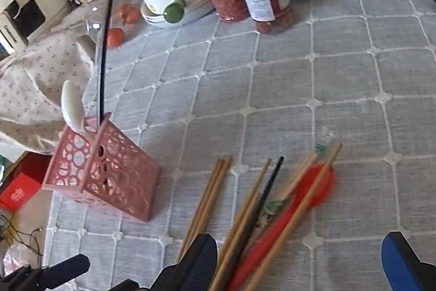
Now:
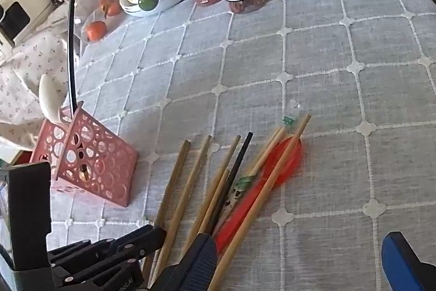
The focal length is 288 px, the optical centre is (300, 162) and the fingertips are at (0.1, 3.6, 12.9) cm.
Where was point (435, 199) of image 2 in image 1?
out of view
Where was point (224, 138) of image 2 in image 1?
[253, 160]
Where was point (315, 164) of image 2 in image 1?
[345, 191]
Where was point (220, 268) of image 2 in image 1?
[250, 288]
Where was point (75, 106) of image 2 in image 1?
[102, 117]
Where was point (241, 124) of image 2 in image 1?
[270, 146]
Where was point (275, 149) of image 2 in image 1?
[306, 175]
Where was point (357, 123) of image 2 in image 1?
[385, 152]
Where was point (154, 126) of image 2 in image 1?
[178, 142]
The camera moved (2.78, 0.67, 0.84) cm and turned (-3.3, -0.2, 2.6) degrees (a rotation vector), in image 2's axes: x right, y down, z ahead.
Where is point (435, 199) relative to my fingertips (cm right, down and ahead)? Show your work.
Same point in image 1: out of view, so can't triangulate
Estimated depth ≈ 20.2 cm
Right of the camera ≈ 10.3 cm
Down from the camera ≈ 2.8 cm
From the fingertips = (right, down, depth) - fingertips = (10.3, 2.8, 20.2) - (0.1, 3.6, 12.9) = (10.2, -0.8, 7.3) cm
Between the fingers? no
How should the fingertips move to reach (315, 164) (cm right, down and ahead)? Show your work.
Same point in image 1: (345, 191)
Lens distortion: small
With the camera's turn undone = (345, 191) rotated by (3.3, 0.2, -2.6) degrees = (347, 172)
Parallax in x = 347 - 315 = 32 px
Pixels from centre = 347 - 300 = 47 px
Depth = (focal length * move right - pixels from centre * move ahead) / parallax = (288 * 2.78 - 47 * 0.84) / 32 = (800.64 - 39.48) / 32 = 761.16 / 32 = 23.8 cm
Right of the camera = (x - centre x) * depth / focal length = (315 - 300) * 23.8 / 288 = 1.2 cm
Down from the camera = (y - centre y) * depth / focal length = (164 - 162) * 23.8 / 288 = 0.2 cm
From the fingertips = (right, down, depth) - fingertips = (1.2, 0.2, 23.8) - (0.1, 3.6, 12.9) = (1.1, -3.4, 10.9) cm
Between the fingers? no
